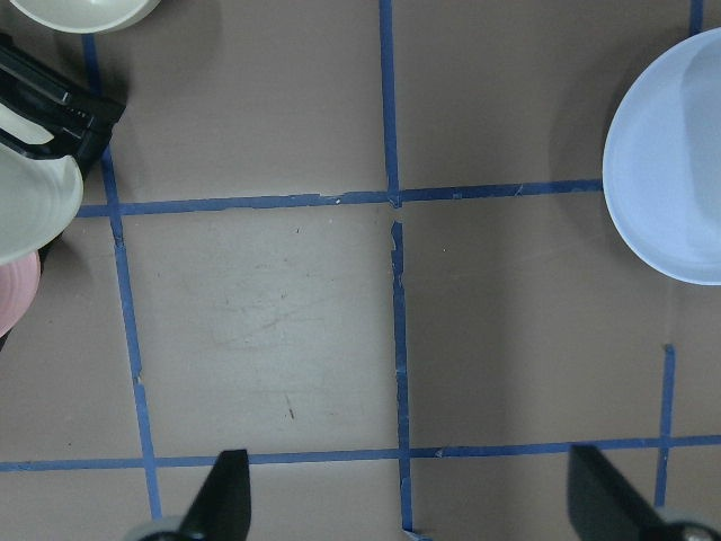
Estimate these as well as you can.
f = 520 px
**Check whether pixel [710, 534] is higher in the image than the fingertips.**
No.

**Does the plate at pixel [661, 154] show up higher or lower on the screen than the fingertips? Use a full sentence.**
The plate at pixel [661, 154] is higher in the image.

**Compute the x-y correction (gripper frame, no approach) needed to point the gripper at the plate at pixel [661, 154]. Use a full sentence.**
In its own frame, the gripper should go toward the plate at pixel [661, 154] by 9 inches to the right and 5 inches up.

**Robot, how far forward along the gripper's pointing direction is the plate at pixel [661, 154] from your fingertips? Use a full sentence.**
The forward offset of the plate at pixel [661, 154] from the gripper's fingertips along the tool axis is 11 inches.

